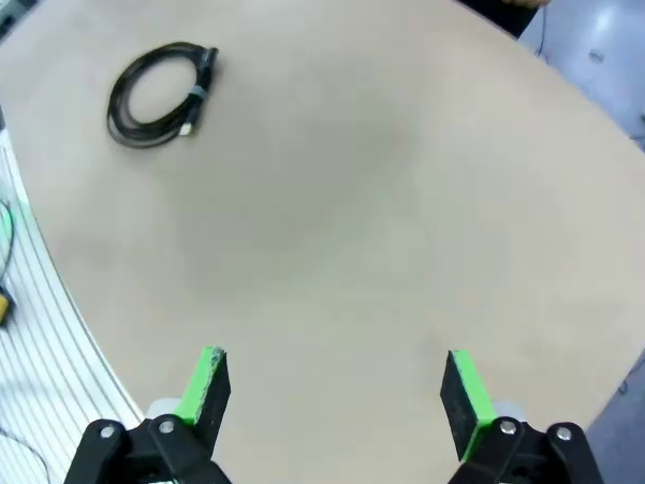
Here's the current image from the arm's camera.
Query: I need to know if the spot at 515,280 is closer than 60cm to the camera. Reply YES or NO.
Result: YES
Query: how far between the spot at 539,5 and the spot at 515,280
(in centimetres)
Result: 50.3cm
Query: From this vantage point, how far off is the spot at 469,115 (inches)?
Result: 14.7in
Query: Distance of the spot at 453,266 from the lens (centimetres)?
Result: 33.6cm
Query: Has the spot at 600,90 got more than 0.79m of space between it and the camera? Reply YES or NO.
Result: YES
